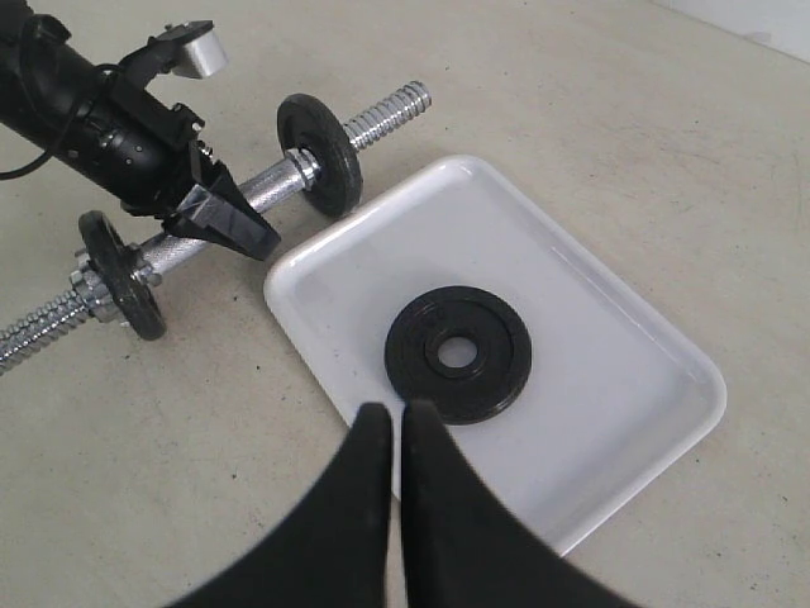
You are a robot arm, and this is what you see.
Question: Suppose another picture is butted against this photo's left edge. Is the white tray @ (620, 395) nearer that shared border than the opposite edge?
Answer: No.

Question: Which way should the white tray @ (620, 395) slide to reach the farther side edge of the photo, left or right?
Answer: Left.

